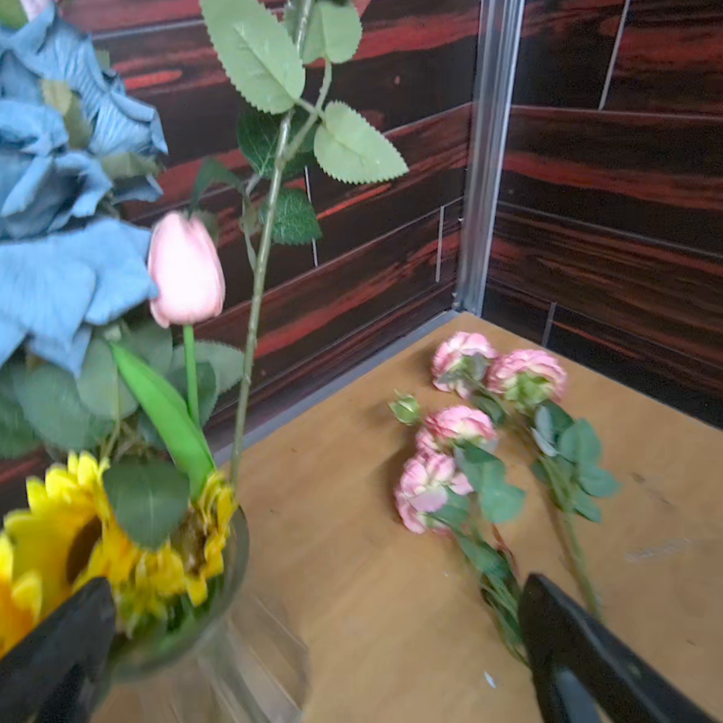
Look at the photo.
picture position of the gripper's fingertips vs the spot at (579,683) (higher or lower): higher
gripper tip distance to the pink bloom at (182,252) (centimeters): 12.6
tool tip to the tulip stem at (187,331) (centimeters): 12.4
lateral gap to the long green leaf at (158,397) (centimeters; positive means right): -6.7
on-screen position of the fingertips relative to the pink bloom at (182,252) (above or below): below
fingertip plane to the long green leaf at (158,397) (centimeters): 9.5
